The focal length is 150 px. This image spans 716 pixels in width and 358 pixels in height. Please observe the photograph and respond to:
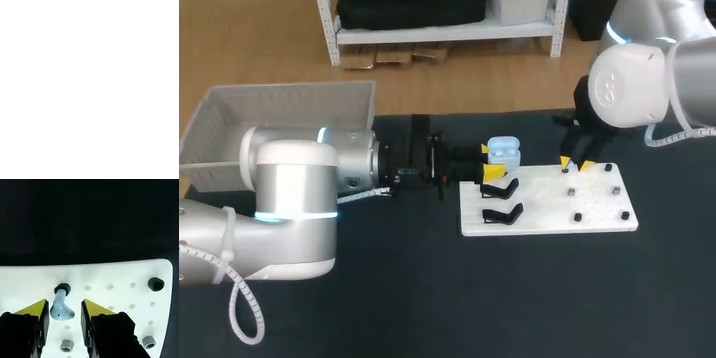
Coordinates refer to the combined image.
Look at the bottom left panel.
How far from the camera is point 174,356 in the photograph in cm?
14.3

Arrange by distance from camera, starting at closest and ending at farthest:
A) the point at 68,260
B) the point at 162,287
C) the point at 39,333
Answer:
the point at 39,333, the point at 162,287, the point at 68,260

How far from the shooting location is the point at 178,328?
138 mm

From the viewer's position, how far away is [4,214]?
0.14 metres

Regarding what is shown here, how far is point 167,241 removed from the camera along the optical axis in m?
0.13

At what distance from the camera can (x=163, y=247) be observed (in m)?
0.13

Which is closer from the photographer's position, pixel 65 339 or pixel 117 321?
pixel 117 321

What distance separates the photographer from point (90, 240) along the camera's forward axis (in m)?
0.13

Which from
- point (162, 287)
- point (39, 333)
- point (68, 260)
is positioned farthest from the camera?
point (68, 260)

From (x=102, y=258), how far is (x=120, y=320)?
0.06 metres

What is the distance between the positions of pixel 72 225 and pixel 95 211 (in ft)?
0.08

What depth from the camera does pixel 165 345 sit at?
141mm

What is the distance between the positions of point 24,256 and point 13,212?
48 millimetres

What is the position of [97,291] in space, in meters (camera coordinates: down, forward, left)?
(0.020, 0.133, -0.007)

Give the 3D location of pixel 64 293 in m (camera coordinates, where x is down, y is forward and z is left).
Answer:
(0.021, 0.120, 0.019)

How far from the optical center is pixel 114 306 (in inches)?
5.26

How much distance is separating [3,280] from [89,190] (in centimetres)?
12.5

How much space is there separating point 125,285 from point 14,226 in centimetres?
12.2

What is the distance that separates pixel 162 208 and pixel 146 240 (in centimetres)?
3.7

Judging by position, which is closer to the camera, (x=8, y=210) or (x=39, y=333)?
(x=39, y=333)

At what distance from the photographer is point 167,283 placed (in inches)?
5.03

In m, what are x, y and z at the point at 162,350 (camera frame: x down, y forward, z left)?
(0.097, 0.142, -0.086)
